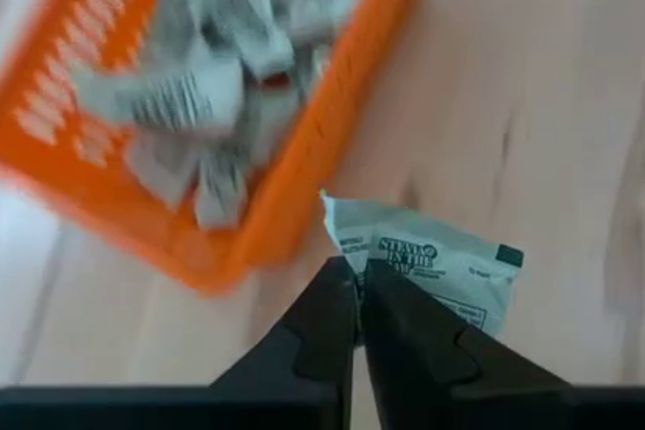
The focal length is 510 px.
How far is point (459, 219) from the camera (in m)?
0.166
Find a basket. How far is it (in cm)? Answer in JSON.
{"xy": [38, 143], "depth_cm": 18.0}
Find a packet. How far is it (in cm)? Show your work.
Pixel: (466, 268)
Edges: (327, 227), (512, 295)
Apparent span = sqrt((512 - 327)**2 + (295 - 227)**2) = 197 px
Physical span ~ 4.4 cm
Distance from the camera = focal length * physical span / apparent span = 510 * 4.4 / 197 = 11.4 cm
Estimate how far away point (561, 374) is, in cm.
14.6
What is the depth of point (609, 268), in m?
0.150
